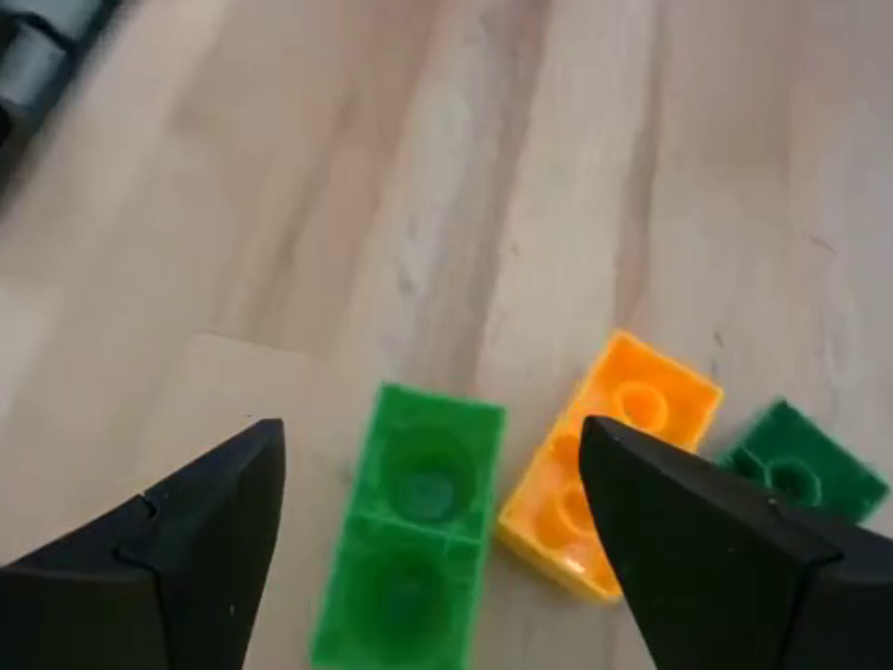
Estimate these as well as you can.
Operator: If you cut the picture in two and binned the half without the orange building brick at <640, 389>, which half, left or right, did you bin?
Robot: left
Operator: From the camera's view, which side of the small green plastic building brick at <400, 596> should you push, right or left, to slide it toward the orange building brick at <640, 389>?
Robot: left
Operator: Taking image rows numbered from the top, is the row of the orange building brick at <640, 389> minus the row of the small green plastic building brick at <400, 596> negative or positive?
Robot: negative
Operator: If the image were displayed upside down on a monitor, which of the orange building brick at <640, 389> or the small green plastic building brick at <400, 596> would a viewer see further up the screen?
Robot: the small green plastic building brick
